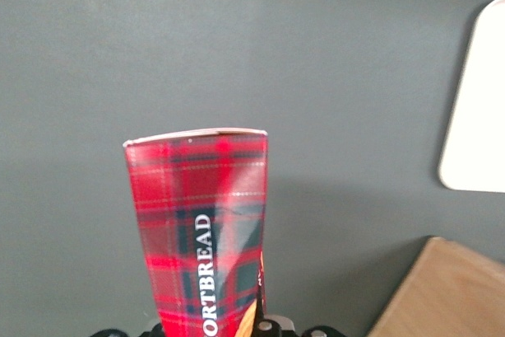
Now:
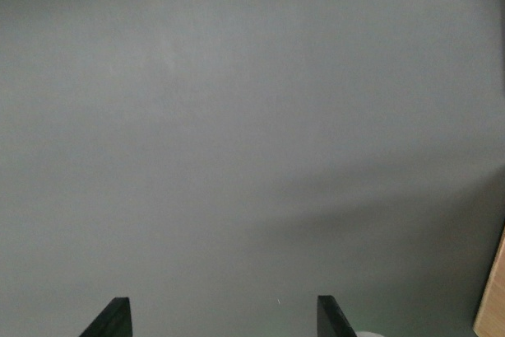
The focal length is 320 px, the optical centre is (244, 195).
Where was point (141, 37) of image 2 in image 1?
out of view
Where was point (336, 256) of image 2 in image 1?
hidden
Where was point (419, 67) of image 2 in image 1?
[357, 118]
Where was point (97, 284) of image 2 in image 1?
out of view
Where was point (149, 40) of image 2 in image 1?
out of view
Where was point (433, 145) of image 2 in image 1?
[347, 201]
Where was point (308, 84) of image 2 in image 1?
[242, 92]
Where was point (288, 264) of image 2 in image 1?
hidden
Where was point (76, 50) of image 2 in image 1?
out of view
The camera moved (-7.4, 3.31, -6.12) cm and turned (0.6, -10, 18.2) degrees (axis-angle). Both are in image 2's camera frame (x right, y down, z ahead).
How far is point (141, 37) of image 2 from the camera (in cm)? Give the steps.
In image 1: out of view, so can't triangulate
Depth ≈ 50.2 cm
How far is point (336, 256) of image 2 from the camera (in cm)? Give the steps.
In image 1: hidden, so can't triangulate
Depth ≈ 59.9 cm
